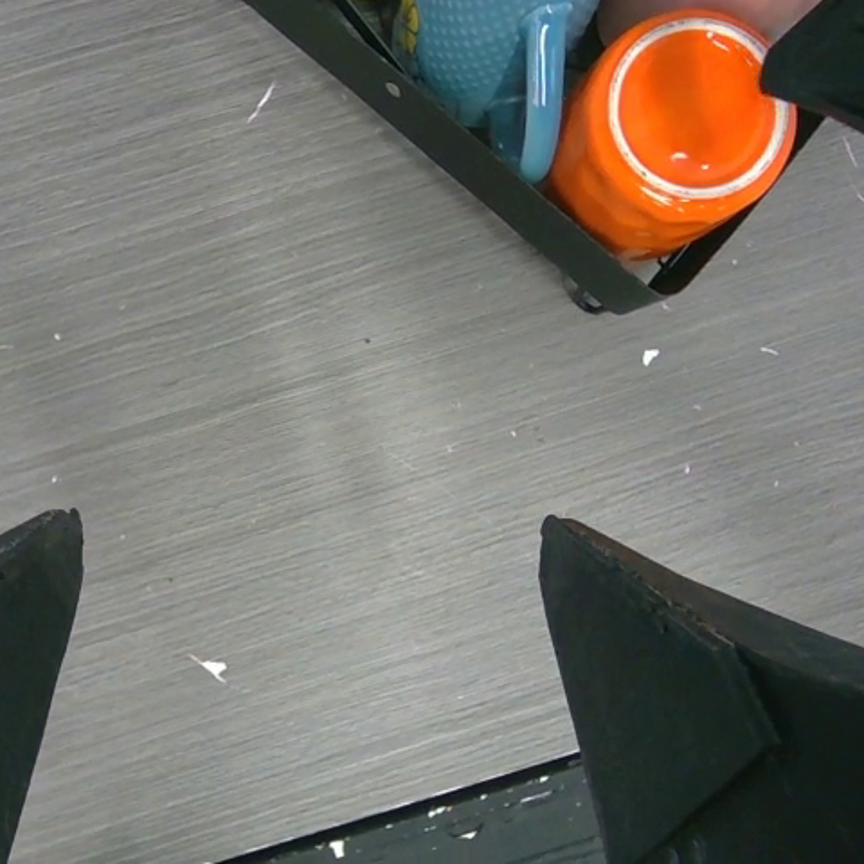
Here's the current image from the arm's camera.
[request] With x increasing toward the image's left edge, which of the orange cup at (674, 148) or the light blue cup at (477, 45) has the larger x?
[reply] the light blue cup
[request] Name the side of the orange cup at (674, 148) where the light blue cup at (477, 45) is, left or right.
[reply] left
